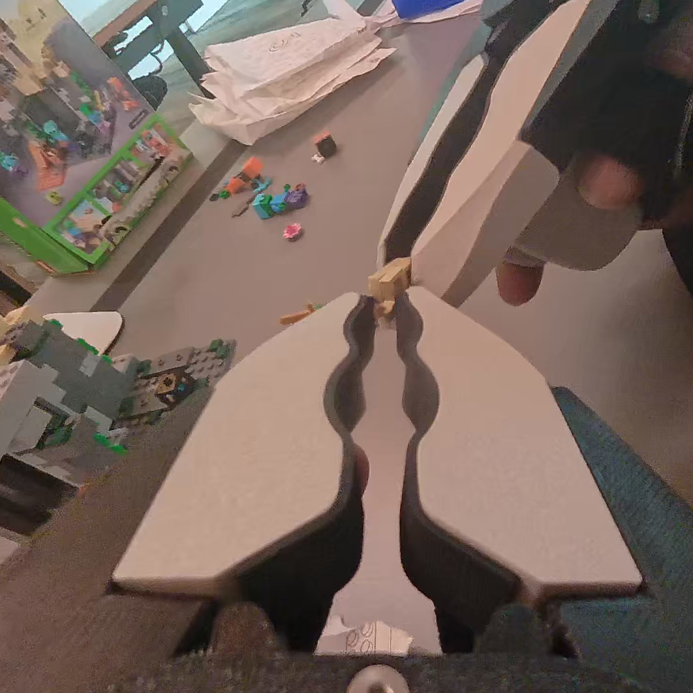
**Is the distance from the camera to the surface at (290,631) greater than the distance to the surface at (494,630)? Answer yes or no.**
Yes

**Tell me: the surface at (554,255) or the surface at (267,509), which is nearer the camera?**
Looks like the surface at (267,509).

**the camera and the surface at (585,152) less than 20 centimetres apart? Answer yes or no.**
Yes

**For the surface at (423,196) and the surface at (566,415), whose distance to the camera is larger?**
That's the surface at (423,196).

